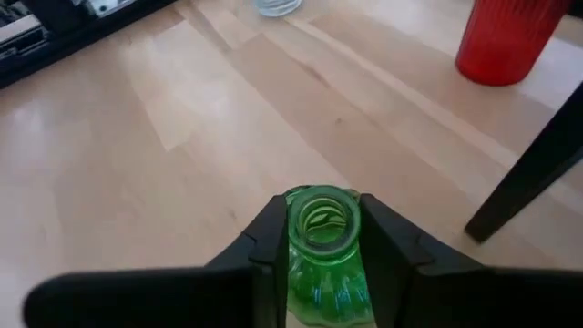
The point at 405,66 is less than 50 cm from camera, true?
=> yes
How far off is the point at 479,261 from whoever took this picture?
=> approximately 15.9 cm
Give the depth of the point at 463,125 relative to the camera.
=> approximately 20.8 cm
Which is at a greater distance from the camera, the point at 500,54 or the point at 333,240?
=> the point at 500,54
At what distance from the camera does the point at 536,261 appear?
=> approximately 15.4 cm
depth from camera for the point at 162,32
=> approximately 35.8 cm
